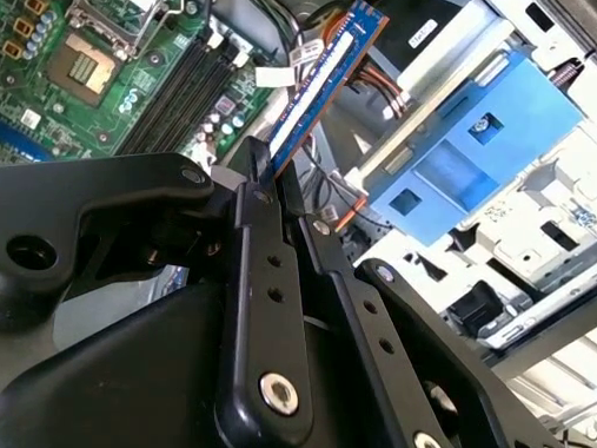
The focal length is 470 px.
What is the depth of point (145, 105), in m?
0.341
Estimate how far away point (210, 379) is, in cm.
6.9
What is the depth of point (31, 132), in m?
0.353
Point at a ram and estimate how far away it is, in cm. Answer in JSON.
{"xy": [325, 84], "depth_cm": 13.5}
